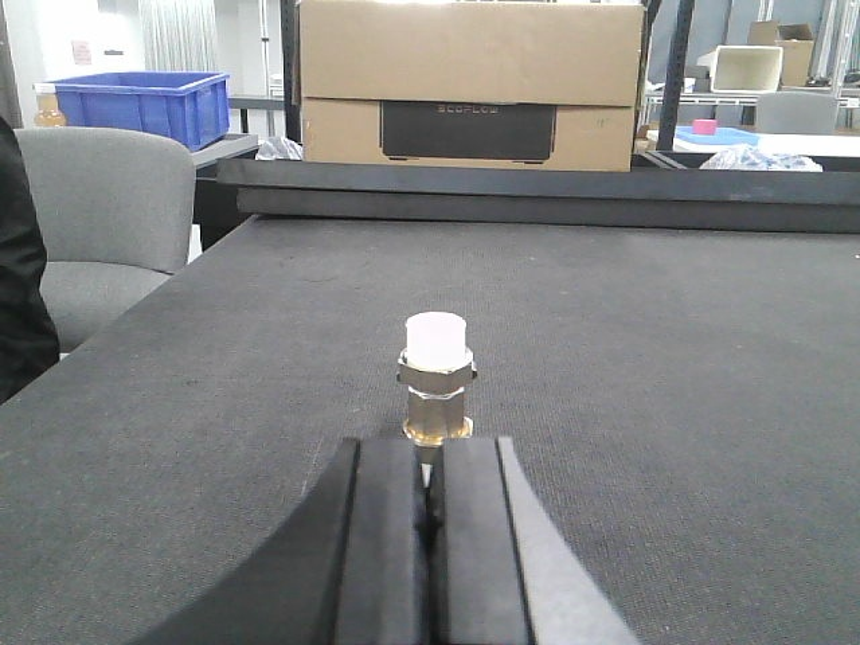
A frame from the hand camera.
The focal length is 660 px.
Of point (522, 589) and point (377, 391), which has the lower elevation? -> point (377, 391)
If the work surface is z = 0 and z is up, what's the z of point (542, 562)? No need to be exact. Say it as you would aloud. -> eighteen centimetres
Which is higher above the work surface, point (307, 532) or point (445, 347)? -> point (307, 532)
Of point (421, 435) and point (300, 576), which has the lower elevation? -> point (421, 435)
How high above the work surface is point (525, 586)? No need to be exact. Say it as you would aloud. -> eighteen centimetres
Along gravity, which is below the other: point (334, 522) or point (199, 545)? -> point (199, 545)
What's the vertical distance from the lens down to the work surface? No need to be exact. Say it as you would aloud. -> twenty-three centimetres
